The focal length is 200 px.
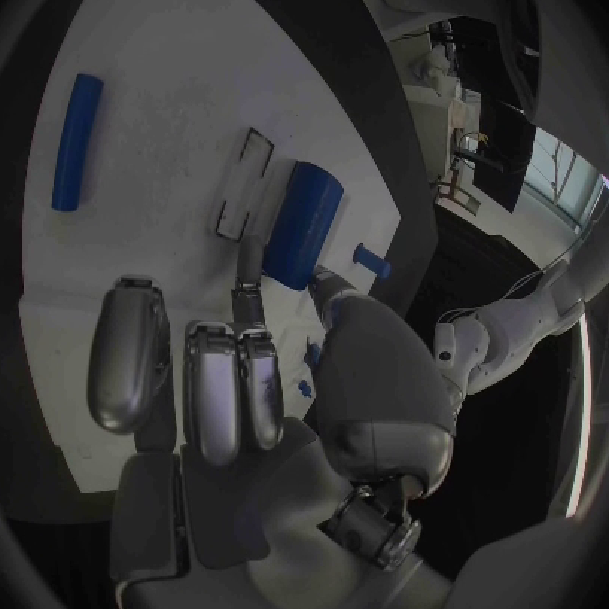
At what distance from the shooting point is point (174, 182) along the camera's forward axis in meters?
0.088

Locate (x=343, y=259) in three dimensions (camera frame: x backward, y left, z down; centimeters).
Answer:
(-22.4, -4.4, -4.0)

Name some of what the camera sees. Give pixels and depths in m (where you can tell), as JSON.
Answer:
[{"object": "blue cylinder", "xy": [78, 140]}, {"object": "large blue block", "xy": [303, 224], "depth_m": 0.119}]

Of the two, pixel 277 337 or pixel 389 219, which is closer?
pixel 277 337

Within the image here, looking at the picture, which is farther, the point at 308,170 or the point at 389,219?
the point at 389,219

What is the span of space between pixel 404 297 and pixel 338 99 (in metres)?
0.485

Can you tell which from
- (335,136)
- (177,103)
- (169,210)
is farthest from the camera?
(335,136)

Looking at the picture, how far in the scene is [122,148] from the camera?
61 mm

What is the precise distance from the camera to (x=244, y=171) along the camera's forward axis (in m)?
0.105

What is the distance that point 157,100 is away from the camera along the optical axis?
0.062 meters

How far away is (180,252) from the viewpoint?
0.107 meters

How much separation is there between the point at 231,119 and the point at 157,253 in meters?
0.078

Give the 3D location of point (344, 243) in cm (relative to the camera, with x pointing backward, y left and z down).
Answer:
(-21.3, -4.4, -5.3)

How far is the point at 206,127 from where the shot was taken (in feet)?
0.282

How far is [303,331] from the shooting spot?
0.230 meters

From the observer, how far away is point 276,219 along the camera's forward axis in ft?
0.425

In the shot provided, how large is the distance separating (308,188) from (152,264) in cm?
10.2

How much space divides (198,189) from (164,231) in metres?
0.028
